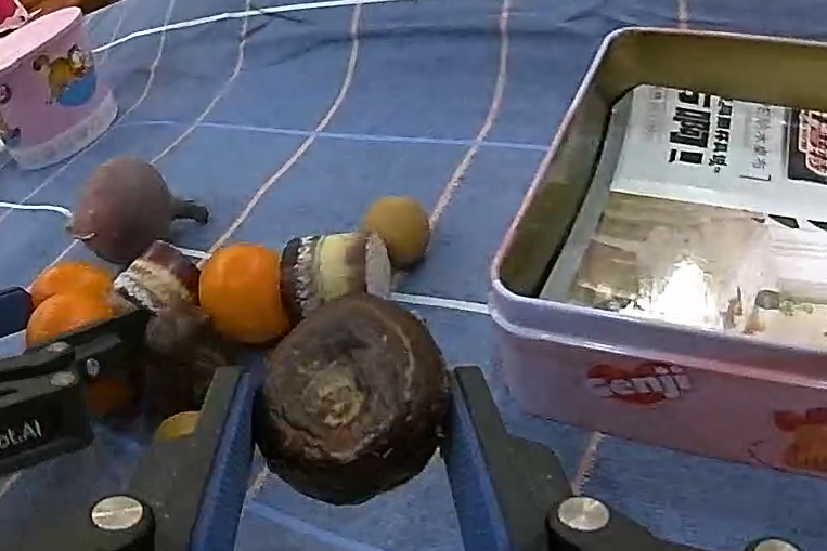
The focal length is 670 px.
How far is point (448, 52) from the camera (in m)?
0.331
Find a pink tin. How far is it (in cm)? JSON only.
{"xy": [812, 420], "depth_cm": 12.3}
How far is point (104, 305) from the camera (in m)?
0.227
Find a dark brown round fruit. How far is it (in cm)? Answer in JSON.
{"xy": [352, 411], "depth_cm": 10.5}
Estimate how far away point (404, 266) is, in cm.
24.6
